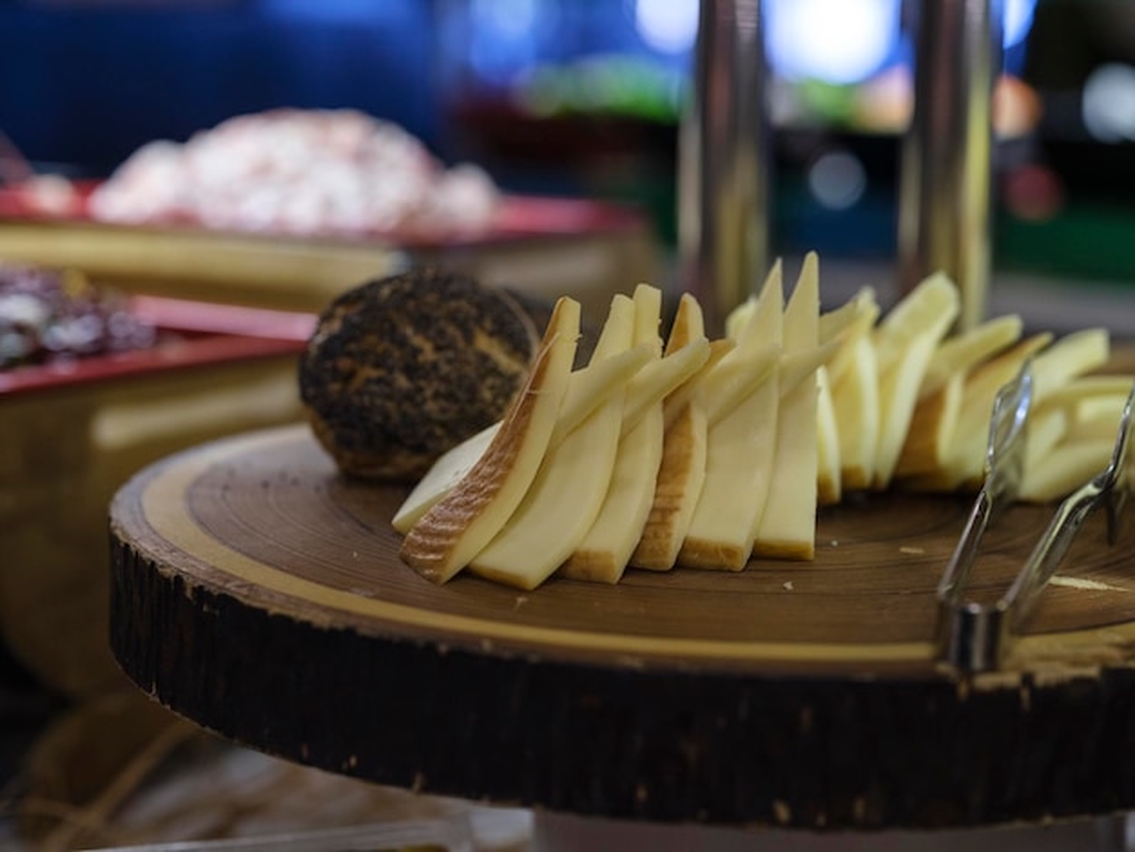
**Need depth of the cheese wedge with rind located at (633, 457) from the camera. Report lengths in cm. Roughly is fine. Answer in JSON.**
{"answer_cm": 78}

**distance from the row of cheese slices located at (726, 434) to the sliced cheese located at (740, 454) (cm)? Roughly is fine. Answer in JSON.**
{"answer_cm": 1}

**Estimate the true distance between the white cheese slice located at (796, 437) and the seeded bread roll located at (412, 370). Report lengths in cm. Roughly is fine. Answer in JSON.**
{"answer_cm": 15}

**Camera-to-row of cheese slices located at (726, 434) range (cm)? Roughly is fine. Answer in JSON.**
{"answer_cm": 81}

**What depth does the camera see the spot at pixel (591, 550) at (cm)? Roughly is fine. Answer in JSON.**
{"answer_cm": 76}

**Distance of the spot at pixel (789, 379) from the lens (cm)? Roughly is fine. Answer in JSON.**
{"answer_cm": 81}

